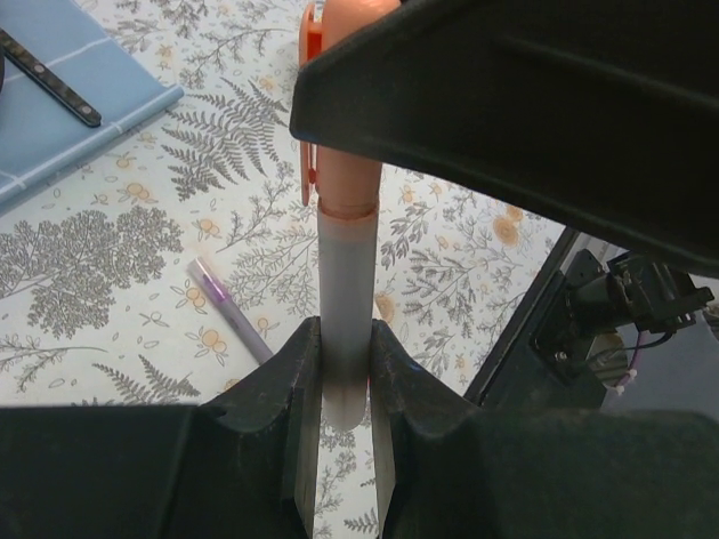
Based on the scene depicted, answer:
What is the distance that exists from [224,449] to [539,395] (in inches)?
19.28

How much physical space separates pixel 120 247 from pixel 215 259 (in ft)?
0.23

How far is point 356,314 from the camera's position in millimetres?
114

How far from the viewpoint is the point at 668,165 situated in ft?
0.23

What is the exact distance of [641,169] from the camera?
0.237ft

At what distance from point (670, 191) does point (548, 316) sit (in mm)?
476

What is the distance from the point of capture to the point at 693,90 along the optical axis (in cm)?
6.5

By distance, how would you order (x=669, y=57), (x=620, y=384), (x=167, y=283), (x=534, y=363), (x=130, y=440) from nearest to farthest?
(x=130, y=440)
(x=669, y=57)
(x=167, y=283)
(x=534, y=363)
(x=620, y=384)

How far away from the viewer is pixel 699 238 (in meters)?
0.07

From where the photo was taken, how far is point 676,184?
0.236ft

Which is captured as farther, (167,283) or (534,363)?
(534,363)

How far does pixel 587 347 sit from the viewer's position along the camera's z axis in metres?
0.53

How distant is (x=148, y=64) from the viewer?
15.52 inches

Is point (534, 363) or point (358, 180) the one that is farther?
point (534, 363)

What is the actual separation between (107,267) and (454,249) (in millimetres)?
336

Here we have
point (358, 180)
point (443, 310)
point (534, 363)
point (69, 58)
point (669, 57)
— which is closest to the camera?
point (669, 57)

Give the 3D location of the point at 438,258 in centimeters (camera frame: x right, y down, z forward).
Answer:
(8.4, -1.1, 47.6)

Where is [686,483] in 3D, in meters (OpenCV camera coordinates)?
(0.022, 0.015, 0.031)

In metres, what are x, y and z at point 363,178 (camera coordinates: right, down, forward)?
(0.001, -0.019, 0.094)

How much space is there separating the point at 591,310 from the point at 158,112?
0.49 metres

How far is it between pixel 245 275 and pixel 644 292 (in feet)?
1.26

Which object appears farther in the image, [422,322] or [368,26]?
[422,322]

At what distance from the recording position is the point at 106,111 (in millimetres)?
354
